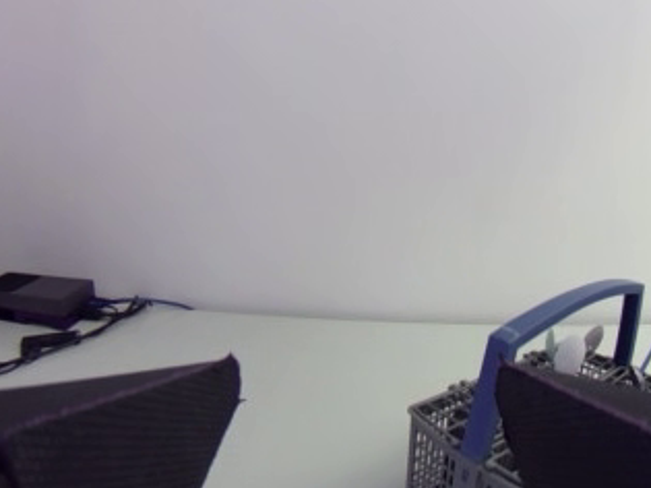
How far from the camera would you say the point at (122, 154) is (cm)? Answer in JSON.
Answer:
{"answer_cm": 78.4}
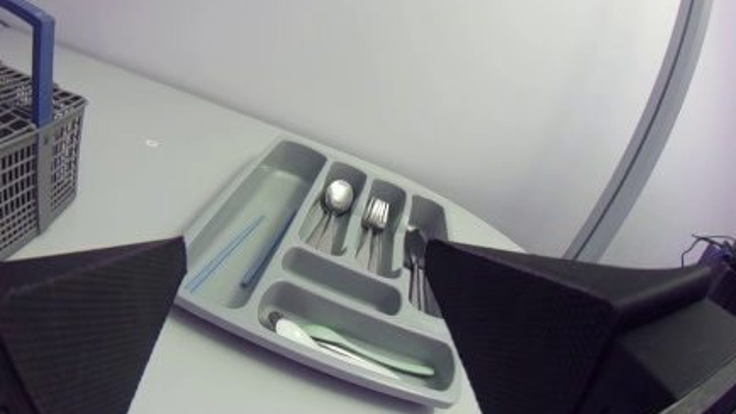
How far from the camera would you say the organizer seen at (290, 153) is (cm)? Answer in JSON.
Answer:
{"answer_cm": 57.9}
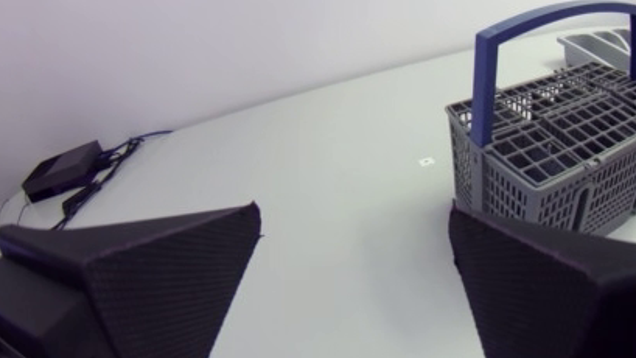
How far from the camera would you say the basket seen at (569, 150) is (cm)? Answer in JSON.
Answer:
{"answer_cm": 21.6}
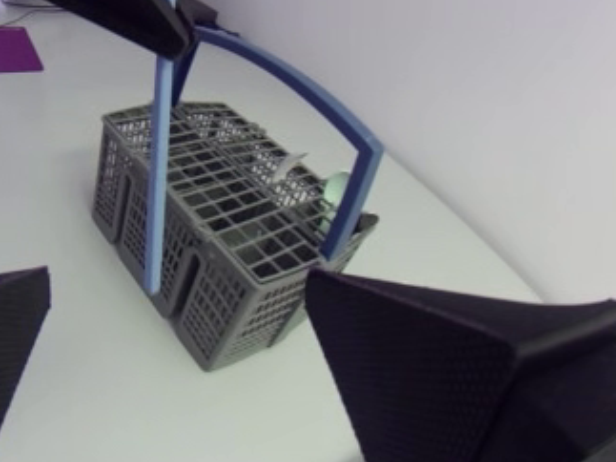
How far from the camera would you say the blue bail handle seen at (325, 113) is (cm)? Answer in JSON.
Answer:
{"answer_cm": 27.7}
